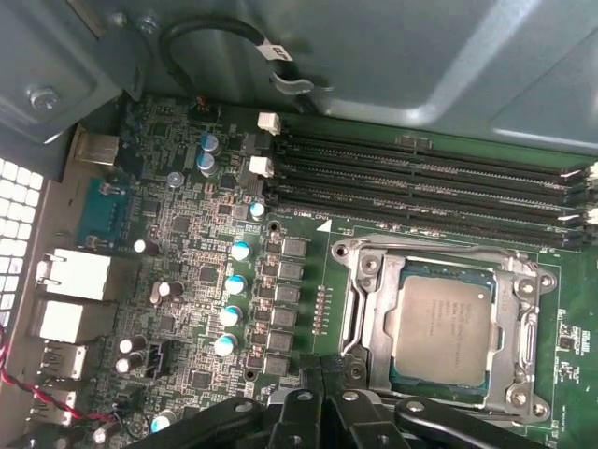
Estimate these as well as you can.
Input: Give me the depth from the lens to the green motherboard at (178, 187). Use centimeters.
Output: It's about 17.6 centimeters away.
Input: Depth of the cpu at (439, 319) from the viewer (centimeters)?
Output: About 15.9 centimeters.
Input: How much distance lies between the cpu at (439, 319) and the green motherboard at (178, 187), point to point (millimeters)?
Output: Roughly 133 millimeters in a straight line.
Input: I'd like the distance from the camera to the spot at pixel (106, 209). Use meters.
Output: Approximately 0.168 meters.
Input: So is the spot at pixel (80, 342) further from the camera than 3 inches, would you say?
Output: yes
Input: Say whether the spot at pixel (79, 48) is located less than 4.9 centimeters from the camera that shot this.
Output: no
